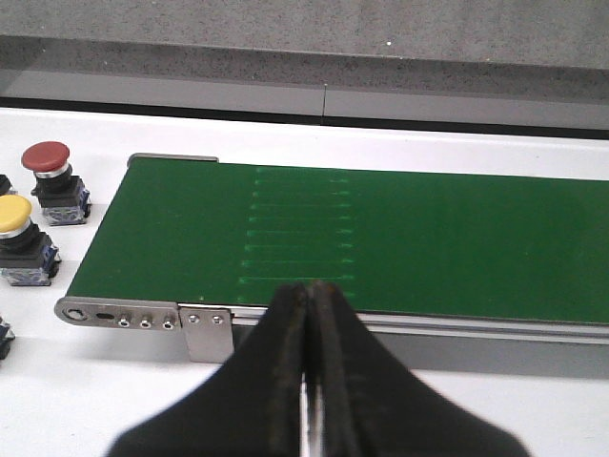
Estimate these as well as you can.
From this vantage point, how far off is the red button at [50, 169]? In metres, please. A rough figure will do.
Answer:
0.39
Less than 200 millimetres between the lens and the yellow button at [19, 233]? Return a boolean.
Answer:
false
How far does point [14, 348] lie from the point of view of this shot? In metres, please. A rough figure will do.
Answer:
0.35
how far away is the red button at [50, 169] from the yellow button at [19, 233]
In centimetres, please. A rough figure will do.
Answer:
7
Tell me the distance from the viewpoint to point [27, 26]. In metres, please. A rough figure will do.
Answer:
0.50
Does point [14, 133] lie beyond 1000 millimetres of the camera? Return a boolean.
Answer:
false
